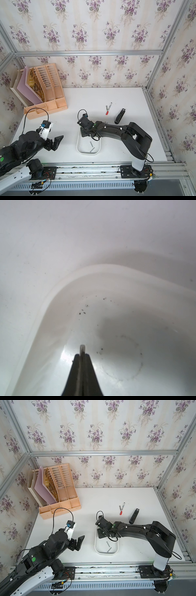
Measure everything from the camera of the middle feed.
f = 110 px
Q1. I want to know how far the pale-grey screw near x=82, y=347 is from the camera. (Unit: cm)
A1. Roughly 13 centimeters

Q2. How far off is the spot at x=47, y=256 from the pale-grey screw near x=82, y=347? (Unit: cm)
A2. Roughly 12 centimeters

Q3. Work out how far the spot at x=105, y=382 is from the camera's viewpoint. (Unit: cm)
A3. Roughly 13 centimeters

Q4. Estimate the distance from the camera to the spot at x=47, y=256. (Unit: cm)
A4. Roughly 14 centimeters

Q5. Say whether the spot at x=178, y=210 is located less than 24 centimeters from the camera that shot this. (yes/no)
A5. Yes

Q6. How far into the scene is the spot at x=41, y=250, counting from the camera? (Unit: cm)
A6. Roughly 14 centimeters

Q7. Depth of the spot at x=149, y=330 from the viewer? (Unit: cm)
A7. Roughly 13 centimeters

